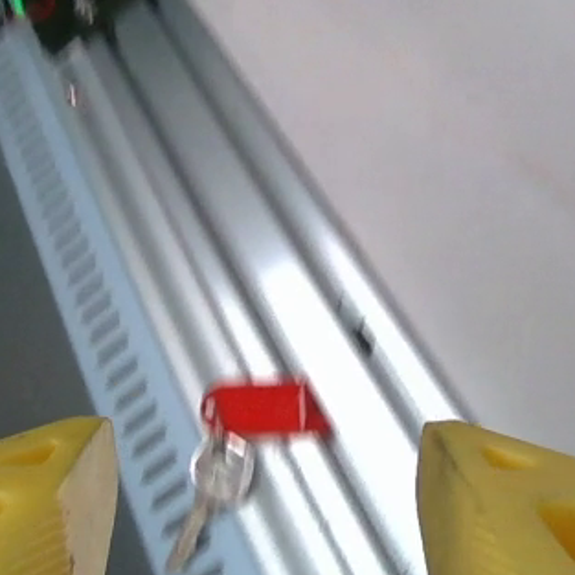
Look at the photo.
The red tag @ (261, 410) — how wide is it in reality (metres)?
about 0.020 m
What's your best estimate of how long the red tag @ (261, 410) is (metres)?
about 0.045 m
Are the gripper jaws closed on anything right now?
No, the jaws are open with nothing held between them.
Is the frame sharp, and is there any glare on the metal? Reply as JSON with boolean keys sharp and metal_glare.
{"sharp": false, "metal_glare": true}
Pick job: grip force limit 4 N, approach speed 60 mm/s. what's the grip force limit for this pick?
4 N
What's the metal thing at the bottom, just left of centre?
It's a silver key, hanging off a red tag.
